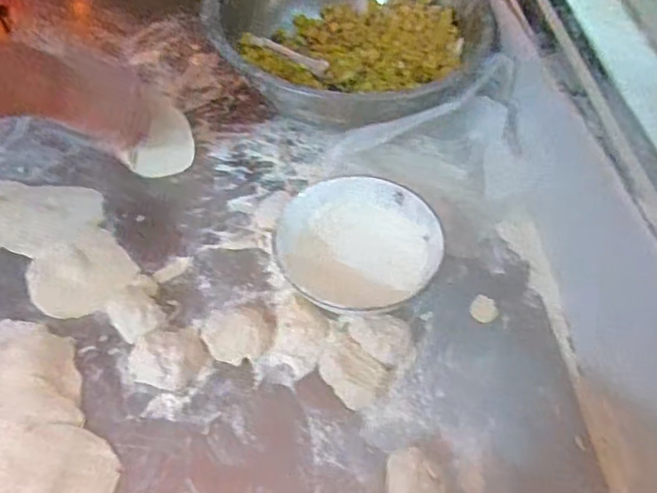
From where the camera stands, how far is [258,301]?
23.68 inches

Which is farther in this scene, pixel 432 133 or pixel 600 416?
pixel 432 133

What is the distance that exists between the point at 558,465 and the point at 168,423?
1.184ft

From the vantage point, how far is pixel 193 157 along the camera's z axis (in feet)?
2.36

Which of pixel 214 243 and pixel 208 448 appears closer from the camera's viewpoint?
pixel 208 448

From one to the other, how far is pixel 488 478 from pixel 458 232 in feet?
0.91

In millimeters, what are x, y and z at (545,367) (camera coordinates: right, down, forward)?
(223, 124, 560)

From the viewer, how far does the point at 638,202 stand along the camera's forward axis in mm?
469

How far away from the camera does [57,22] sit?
96.8 cm

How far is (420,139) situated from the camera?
696 millimetres

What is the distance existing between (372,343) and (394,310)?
0.146ft

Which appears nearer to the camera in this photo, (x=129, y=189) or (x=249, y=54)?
(x=129, y=189)

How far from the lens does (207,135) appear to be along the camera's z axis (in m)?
0.77

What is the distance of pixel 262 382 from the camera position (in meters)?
0.55

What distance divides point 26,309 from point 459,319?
17.86 inches

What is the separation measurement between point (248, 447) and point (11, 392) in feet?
0.74

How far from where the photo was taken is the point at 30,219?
0.67 metres

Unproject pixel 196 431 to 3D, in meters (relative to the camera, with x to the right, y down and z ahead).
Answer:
(-0.121, 0.170, 0.522)

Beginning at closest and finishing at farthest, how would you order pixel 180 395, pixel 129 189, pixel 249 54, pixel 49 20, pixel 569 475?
pixel 569 475, pixel 180 395, pixel 129 189, pixel 249 54, pixel 49 20

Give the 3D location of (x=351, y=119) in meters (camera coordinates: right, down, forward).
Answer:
(0.030, -0.163, 0.715)

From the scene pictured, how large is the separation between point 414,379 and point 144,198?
394 millimetres

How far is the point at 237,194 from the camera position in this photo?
2.314 ft

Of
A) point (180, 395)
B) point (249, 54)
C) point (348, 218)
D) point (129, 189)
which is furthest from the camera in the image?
point (249, 54)
